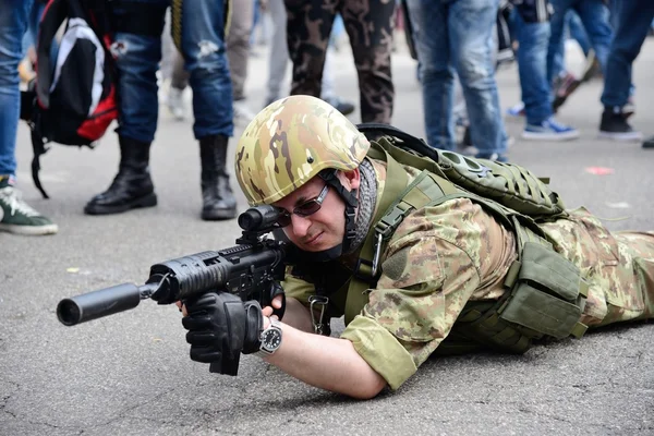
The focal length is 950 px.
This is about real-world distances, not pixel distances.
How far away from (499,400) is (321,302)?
0.62 m

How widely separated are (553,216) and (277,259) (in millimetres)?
1077

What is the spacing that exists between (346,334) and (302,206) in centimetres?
35

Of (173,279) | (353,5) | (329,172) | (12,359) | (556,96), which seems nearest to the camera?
(173,279)

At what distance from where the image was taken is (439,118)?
18.6 feet

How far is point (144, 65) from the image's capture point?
467 centimetres

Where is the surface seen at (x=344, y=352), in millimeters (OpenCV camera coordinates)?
(45, 340, 2395)

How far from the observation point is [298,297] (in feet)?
9.81

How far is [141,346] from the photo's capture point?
3088 millimetres

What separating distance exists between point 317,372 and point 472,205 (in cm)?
67

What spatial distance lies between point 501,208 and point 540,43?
4.20 metres

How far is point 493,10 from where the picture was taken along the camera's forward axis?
16.9ft

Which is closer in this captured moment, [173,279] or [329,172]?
[173,279]

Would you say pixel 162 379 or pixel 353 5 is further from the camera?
pixel 353 5

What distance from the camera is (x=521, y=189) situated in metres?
2.94

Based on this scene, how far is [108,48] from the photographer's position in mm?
4637

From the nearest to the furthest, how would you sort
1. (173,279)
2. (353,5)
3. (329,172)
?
(173,279), (329,172), (353,5)

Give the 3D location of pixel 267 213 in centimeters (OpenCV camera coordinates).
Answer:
(-15, -1, 240)

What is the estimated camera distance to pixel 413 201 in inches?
103

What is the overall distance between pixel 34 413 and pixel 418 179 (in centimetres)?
123

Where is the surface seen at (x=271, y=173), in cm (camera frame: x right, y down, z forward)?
(-14, -11, 245)

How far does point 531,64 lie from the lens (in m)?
6.73

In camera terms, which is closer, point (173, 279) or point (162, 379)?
point (173, 279)
